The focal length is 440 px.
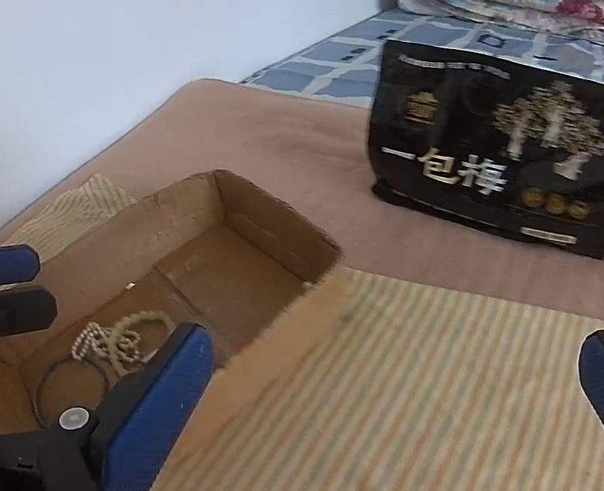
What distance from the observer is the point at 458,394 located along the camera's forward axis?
26.1 cm

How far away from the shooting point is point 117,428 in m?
0.075

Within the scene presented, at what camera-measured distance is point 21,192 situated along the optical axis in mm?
501

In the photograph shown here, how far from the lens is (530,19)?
0.851 metres

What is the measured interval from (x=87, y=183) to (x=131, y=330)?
0.846 feet

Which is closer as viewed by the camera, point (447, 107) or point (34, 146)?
point (447, 107)

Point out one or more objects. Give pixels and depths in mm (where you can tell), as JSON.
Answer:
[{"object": "black snack bag", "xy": [504, 158], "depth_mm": 333}, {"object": "dark bangle", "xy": [61, 382]}, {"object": "brown blanket", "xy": [259, 130], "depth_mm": 558}, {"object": "striped cloth", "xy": [461, 389], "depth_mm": 263}]

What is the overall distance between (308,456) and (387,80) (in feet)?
1.004

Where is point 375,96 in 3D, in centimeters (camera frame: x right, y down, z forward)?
(6.4, -13.2, 37.7)

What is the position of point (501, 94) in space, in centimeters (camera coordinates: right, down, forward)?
(15.7, -12.1, 31.4)

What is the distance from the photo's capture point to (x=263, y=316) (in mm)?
328

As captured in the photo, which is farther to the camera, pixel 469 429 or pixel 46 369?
pixel 46 369

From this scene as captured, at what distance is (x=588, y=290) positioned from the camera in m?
0.300

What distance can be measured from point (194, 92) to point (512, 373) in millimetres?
586

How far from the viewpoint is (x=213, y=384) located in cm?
23.5

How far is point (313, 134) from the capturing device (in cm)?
53.4

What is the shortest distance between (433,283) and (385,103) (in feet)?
0.537

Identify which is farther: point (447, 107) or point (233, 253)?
point (233, 253)
